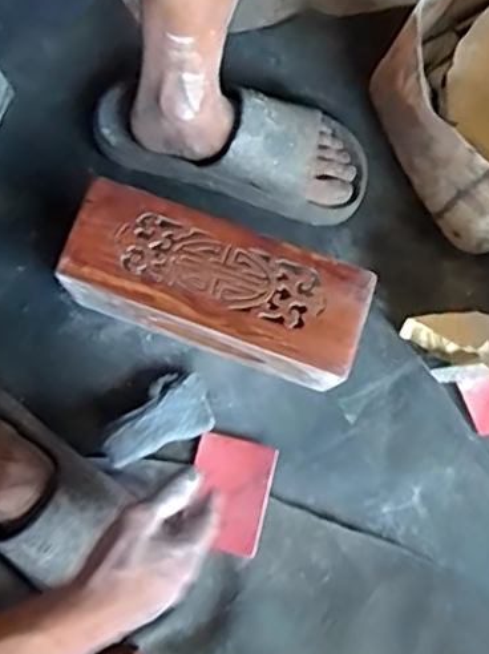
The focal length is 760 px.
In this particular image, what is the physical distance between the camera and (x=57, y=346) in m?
0.74

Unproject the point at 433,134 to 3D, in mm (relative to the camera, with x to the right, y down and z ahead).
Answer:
(163, -166, 652)

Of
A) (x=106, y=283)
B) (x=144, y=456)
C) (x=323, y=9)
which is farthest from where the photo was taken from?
(x=323, y=9)

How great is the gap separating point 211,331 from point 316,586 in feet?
0.87

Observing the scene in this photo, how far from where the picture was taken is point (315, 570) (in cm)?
71.6

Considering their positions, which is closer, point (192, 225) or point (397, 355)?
point (192, 225)

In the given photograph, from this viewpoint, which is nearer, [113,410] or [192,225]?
[192,225]

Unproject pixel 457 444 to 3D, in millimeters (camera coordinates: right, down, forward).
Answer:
(205, 113, 746)

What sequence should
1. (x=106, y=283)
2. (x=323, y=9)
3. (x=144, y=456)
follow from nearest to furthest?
(x=106, y=283), (x=144, y=456), (x=323, y=9)

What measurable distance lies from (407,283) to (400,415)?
5.12 inches

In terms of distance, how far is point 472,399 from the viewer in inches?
29.11

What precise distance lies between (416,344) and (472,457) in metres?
0.12

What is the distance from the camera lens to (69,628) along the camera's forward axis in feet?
1.53

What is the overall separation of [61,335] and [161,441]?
0.15m

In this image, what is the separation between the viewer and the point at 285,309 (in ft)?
2.09

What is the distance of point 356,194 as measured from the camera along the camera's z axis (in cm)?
76.2

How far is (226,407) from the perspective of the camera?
0.73 meters

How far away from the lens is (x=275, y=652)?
69.6 cm

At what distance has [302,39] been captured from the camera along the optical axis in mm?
804

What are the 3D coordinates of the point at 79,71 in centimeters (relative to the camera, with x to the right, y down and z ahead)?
(-17.5, -27.1, 78.2)

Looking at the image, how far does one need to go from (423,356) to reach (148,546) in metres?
0.35

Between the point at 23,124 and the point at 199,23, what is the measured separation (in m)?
0.27

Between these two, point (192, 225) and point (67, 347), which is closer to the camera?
point (192, 225)
